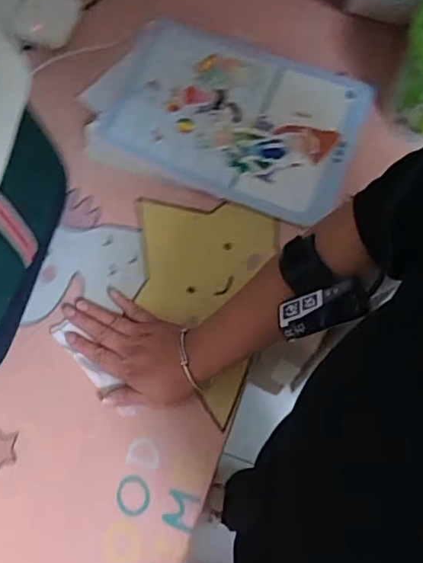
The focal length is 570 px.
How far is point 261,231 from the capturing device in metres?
0.680

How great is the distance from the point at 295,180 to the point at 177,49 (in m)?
0.217

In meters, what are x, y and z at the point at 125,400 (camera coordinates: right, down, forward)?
(-0.088, 0.123, 0.567)

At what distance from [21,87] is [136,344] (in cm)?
26.1

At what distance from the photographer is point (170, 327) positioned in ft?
1.948

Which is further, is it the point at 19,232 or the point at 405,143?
the point at 405,143

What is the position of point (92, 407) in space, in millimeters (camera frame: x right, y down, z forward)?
(-124, 132, 572)

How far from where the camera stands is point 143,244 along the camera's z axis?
0.656 m

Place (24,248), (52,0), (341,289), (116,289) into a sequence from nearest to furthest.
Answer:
1. (341,289)
2. (24,248)
3. (116,289)
4. (52,0)

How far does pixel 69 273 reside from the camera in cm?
63.6

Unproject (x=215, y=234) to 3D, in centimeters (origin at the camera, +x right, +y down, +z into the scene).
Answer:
(0.3, -5.1, 67.4)

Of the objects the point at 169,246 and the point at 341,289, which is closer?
the point at 341,289

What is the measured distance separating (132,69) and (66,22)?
125mm

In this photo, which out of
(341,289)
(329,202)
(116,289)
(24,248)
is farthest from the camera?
(329,202)

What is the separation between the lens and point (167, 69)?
2.410ft

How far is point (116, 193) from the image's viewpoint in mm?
677

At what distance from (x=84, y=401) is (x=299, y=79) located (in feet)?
1.553

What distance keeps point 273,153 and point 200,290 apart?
190mm

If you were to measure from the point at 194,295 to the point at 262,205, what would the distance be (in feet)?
0.450

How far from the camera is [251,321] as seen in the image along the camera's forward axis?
52.0 cm

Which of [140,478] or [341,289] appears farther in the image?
[140,478]

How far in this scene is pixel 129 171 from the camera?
68.3cm

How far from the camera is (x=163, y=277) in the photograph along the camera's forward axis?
0.643 meters
